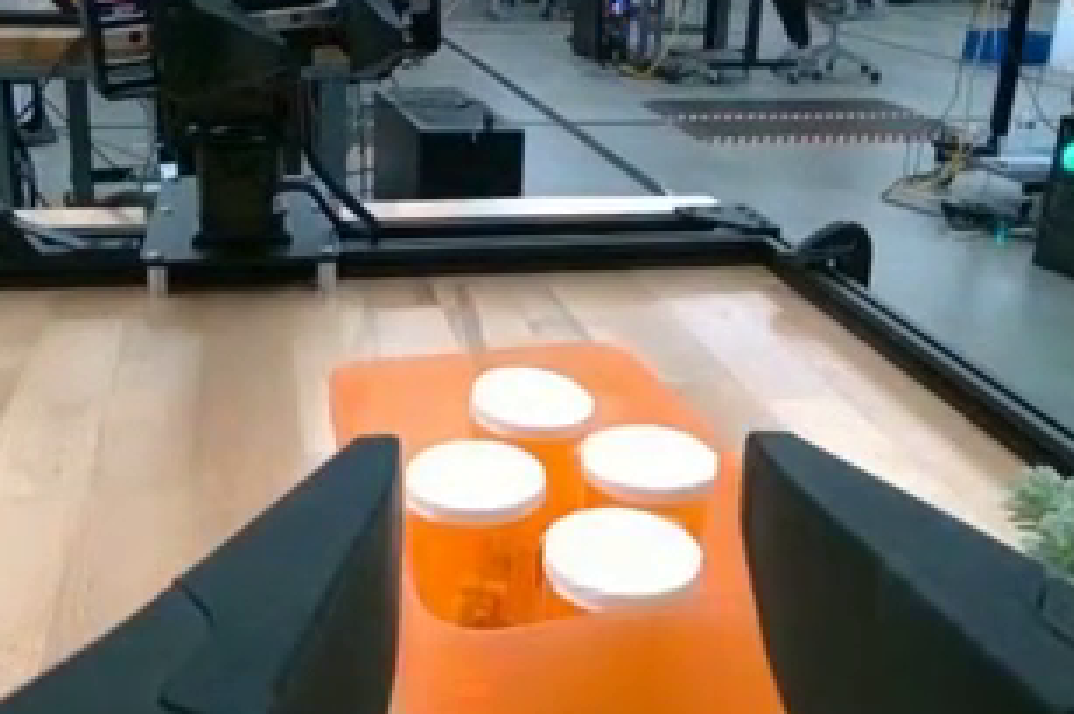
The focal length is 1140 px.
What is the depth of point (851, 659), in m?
0.086
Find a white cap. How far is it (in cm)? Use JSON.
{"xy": [617, 547], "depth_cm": 33.5}
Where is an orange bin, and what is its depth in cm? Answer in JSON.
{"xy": [603, 701], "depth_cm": 31.5}
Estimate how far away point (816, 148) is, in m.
4.276
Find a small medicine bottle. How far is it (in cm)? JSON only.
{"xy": [648, 467], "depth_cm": 38.5}
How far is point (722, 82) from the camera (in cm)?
490.4
